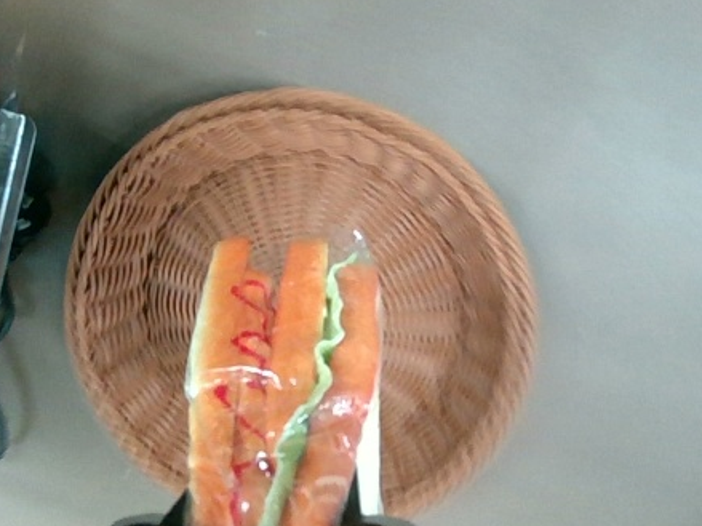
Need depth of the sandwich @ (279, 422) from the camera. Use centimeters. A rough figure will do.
13 cm.
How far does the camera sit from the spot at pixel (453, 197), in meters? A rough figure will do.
0.36 m.
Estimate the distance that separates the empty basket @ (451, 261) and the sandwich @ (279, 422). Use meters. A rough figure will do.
0.29 m.
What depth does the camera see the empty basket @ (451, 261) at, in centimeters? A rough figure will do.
41 cm.
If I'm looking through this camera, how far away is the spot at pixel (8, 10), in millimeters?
393 mm.
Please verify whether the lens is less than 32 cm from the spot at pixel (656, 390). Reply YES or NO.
NO.
